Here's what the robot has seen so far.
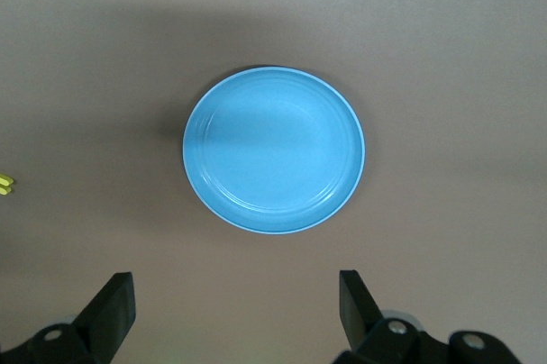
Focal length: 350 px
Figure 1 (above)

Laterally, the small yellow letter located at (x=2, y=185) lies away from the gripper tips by 31.4 cm left.
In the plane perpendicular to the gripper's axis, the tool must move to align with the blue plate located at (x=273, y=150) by 2.8 cm right and 3.2 cm up.
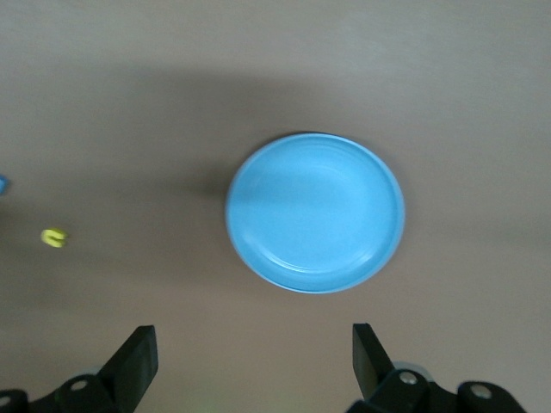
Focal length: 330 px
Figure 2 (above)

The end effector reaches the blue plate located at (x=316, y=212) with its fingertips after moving 5.9 cm right, 2.7 cm up and 23.4 cm forward.
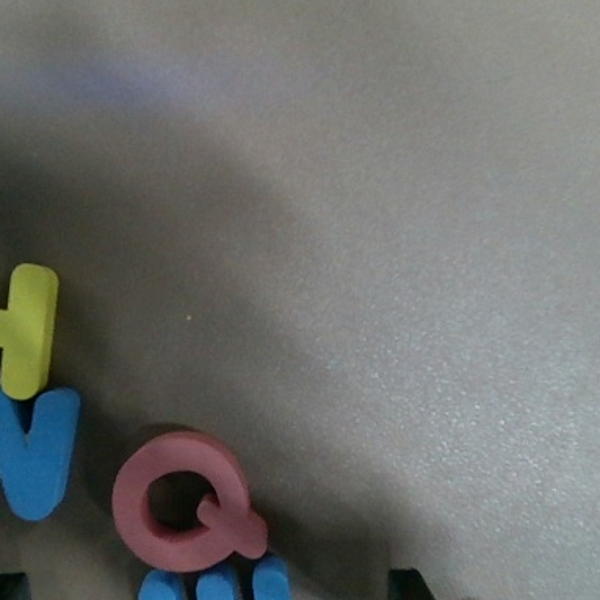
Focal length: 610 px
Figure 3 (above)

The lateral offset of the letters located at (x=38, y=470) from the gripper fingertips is 4.0 cm left.
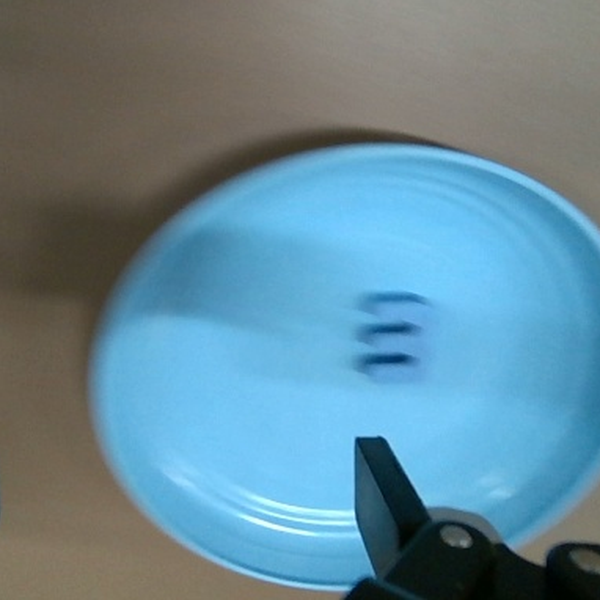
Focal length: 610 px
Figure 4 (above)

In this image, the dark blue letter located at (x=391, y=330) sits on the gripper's right.
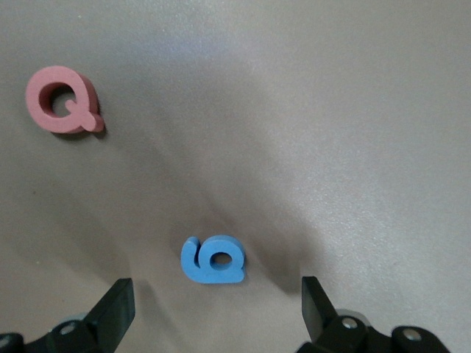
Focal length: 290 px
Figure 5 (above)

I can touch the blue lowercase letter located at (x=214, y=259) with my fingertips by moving 0.1 cm left, 1.7 cm up and 0.9 cm back.
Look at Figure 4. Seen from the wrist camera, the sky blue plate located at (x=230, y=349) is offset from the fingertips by 1.7 cm right.
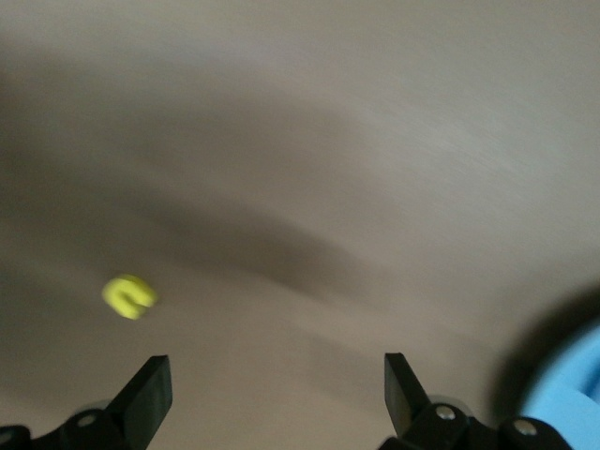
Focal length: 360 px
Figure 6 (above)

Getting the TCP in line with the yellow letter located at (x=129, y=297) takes 9.9 cm left and 0.7 cm up.
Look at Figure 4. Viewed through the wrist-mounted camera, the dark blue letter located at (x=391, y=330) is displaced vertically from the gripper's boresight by 1.2 cm up.
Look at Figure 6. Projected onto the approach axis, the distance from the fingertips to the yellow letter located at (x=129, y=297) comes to 6.9 cm.
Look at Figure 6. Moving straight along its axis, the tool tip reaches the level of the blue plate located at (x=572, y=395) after 5.3 cm.
